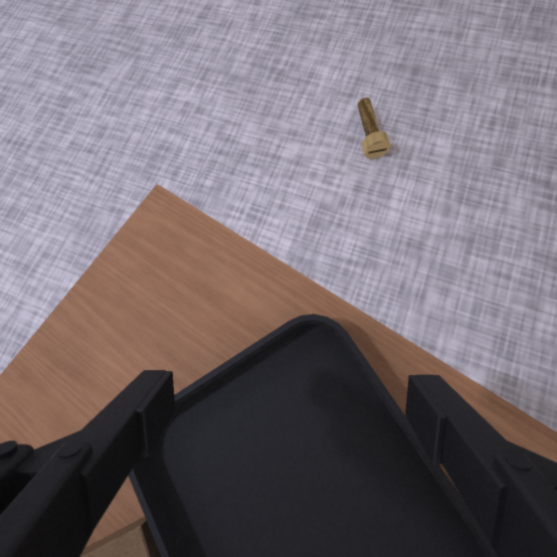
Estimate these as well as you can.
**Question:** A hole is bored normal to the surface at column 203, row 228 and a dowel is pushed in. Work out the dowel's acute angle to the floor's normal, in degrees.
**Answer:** Approx. 0°.

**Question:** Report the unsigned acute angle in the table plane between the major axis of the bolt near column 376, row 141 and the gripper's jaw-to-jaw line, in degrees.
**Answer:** Approx. 80°.

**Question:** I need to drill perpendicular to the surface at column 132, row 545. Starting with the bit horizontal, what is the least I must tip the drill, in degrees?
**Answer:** Approx. 90°.

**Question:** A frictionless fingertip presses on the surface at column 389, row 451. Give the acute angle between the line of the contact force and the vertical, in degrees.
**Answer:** Approx. 0°.

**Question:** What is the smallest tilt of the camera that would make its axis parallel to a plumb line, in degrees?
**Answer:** Approx. 16°.

